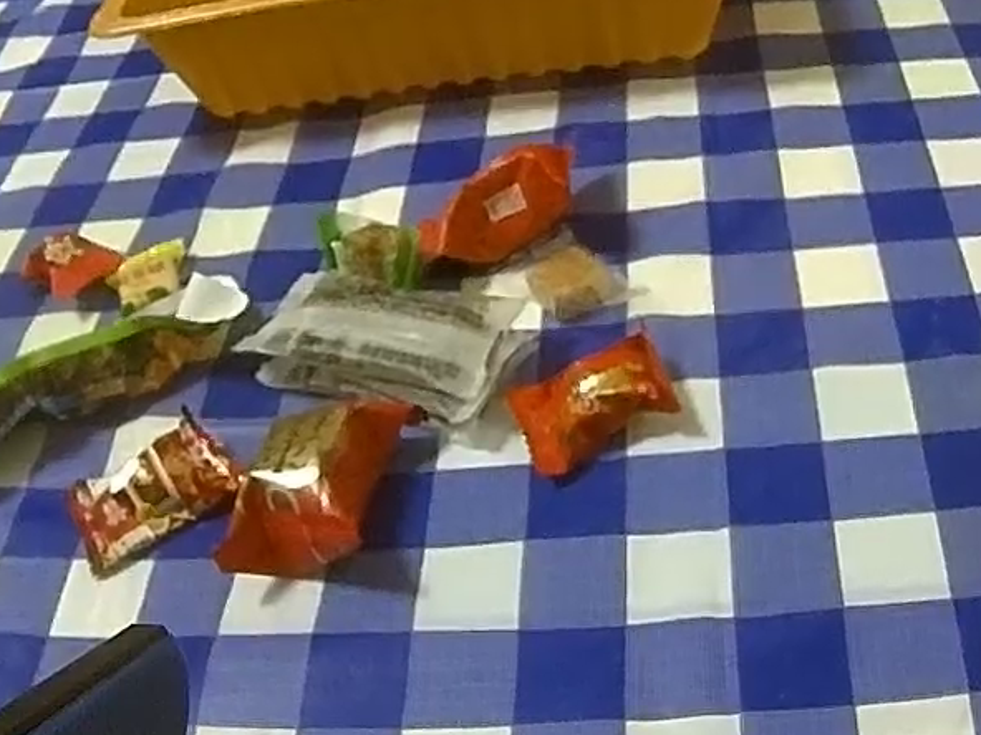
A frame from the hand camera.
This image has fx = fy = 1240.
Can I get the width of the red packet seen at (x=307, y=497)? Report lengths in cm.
3.4

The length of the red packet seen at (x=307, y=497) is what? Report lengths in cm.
5.2

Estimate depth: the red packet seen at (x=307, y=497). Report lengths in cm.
31.6

